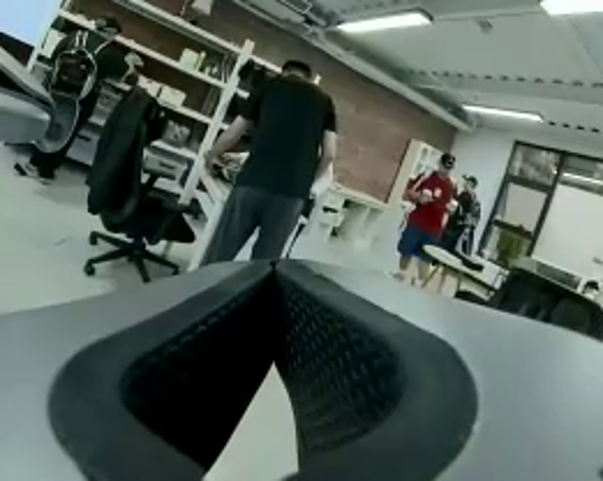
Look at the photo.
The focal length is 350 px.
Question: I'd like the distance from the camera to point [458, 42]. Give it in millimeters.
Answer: I'd say 3391 millimeters.

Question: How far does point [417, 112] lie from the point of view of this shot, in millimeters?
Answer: The depth is 5440 millimeters.

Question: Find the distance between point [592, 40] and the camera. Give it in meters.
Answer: Roughly 2.218 meters from the viewpoint.

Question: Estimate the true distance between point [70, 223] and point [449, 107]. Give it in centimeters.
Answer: About 511.8 centimeters apart.

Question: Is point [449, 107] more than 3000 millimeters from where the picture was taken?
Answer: Yes

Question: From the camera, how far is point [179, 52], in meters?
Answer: Estimated at 3.556 meters.

